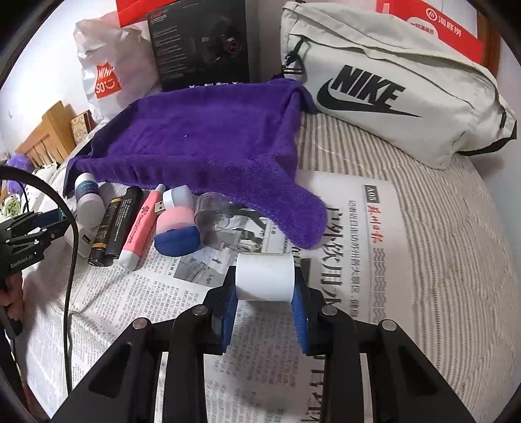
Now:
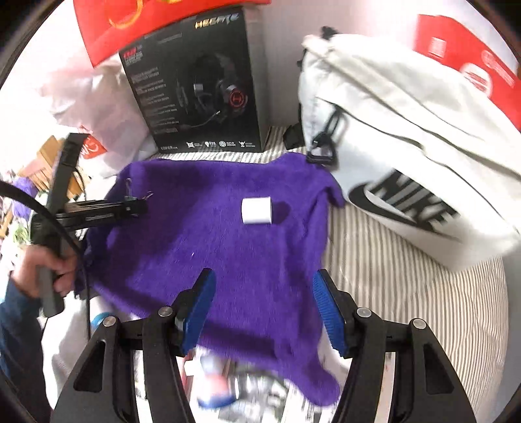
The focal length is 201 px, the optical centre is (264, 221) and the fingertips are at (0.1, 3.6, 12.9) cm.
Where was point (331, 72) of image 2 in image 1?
[299, 19]
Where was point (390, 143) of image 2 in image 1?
[341, 53]
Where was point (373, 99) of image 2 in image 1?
[328, 32]
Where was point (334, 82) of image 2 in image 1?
[301, 24]
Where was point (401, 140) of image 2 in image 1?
[349, 51]
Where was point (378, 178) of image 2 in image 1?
[335, 75]
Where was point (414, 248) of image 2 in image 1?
[383, 141]
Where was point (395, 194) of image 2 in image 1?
[351, 86]
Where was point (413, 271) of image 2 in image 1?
[386, 155]
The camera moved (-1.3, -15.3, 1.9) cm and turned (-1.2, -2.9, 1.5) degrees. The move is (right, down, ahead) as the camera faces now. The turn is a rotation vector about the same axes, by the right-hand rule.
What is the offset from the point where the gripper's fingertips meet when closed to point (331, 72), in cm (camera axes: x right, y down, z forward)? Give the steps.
Match in image 1: (299, 19)
Lens distortion: too large to triangulate
Estimated depth ≈ 14.4 cm
Right of the camera ≈ 6.4 cm
Down from the camera ≈ -14.2 cm
Offset = (right, down, depth) - fingertips = (6.4, -14.2, 14.4) - (0.1, 3.6, 12.9) = (6.3, -17.8, 1.5) cm
Would the fingertips close on that exact spot? no
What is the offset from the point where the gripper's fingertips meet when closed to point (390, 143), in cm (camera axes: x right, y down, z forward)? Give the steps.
Match in image 1: (341, 53)
Lens distortion: too large to triangulate
Estimated depth ≈ 14.7 cm
Right of the camera ≈ 11.5 cm
Down from the camera ≈ -7.1 cm
Offset = (right, down, depth) - fingertips = (11.5, -7.1, 14.7) - (0.1, 3.6, 12.9) = (11.4, -10.7, 1.8) cm
Would the fingertips close on that exact spot? no
